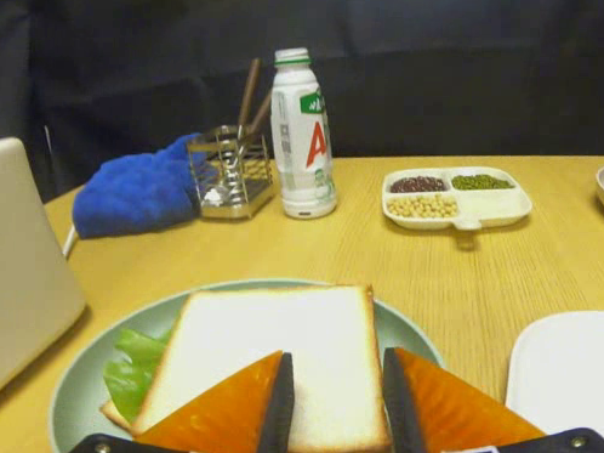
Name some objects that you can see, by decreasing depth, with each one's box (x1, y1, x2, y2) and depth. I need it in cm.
- metal utensil holder: [187, 125, 275, 219], 46.4 cm
- blue cloth: [73, 134, 198, 238], 42.4 cm
- white bottle: [270, 49, 337, 219], 41.4 cm
- white divided tray: [382, 166, 532, 231], 39.6 cm

